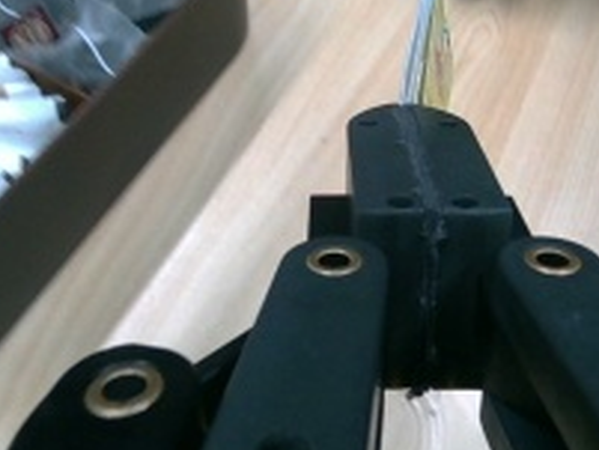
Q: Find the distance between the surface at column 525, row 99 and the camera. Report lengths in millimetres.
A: 319 mm
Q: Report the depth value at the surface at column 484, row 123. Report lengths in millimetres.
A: 310 mm
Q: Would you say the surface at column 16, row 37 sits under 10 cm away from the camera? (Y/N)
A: N
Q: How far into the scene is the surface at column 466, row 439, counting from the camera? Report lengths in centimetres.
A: 23.8 cm
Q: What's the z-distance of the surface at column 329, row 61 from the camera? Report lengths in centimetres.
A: 32.6 cm
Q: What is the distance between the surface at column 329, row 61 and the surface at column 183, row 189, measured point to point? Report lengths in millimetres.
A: 102 mm
